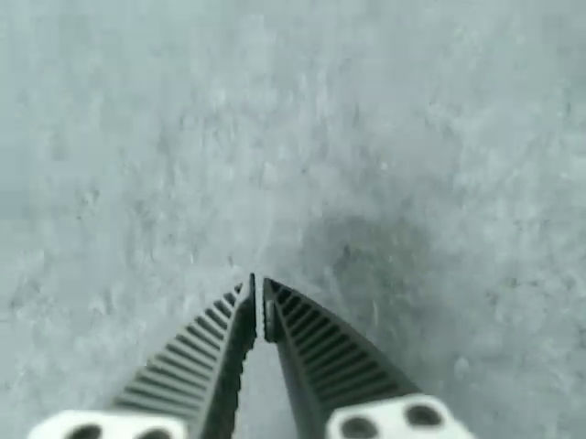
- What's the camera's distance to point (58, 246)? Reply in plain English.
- The photo places point (58, 246) at a depth of 234 mm.
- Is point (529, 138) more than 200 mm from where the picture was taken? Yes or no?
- yes
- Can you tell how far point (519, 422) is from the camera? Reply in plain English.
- The camera is separated from point (519, 422) by 220 mm.
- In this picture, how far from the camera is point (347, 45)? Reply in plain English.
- Judging by eye, point (347, 45) is 285 mm from the camera.
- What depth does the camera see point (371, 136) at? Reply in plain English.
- The depth of point (371, 136) is 266 mm.
